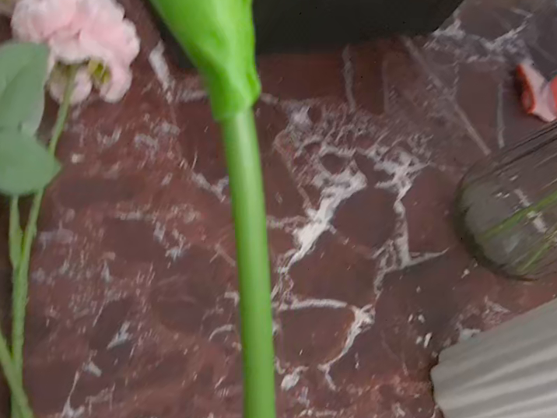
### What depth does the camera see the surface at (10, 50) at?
approximately 27.3 cm

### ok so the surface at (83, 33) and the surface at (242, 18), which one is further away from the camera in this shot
the surface at (83, 33)

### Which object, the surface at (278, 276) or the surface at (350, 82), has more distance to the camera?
the surface at (350, 82)

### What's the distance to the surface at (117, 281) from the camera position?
approximately 30.8 cm

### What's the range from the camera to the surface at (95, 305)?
approximately 29.7 cm

